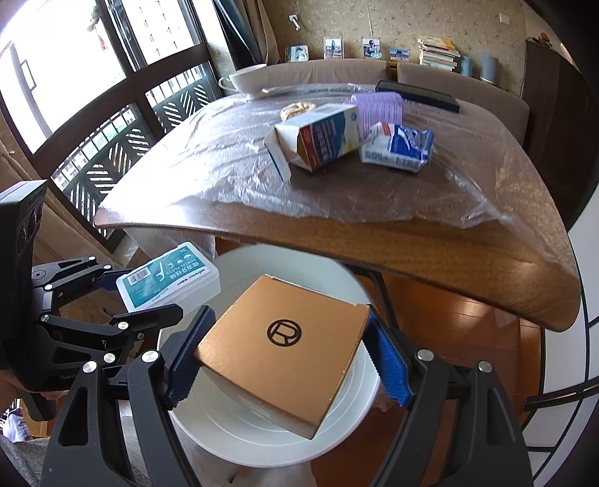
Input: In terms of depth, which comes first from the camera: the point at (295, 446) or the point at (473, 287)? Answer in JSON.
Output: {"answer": "point at (473, 287)"}
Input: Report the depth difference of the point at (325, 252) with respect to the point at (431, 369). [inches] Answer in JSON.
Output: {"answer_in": 4.0}
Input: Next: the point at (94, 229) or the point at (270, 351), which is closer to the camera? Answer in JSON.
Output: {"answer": "point at (270, 351)"}
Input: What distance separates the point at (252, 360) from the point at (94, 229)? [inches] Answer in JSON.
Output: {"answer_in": 50.5}
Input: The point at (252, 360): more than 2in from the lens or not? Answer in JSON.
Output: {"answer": true}
